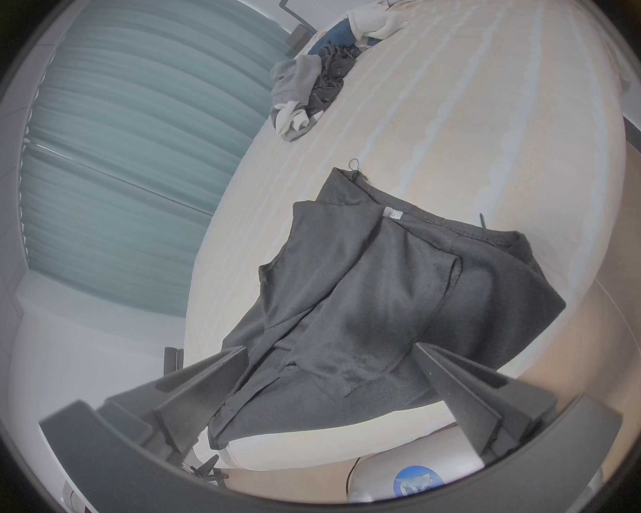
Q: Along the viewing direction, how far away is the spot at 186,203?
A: 139.7 cm
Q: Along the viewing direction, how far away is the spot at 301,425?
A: 13.7 cm
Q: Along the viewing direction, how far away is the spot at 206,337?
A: 49.9 cm
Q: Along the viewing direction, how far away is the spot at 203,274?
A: 80.8 cm
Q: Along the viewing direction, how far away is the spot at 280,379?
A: 17.0 cm
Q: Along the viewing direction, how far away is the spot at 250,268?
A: 35.0 cm
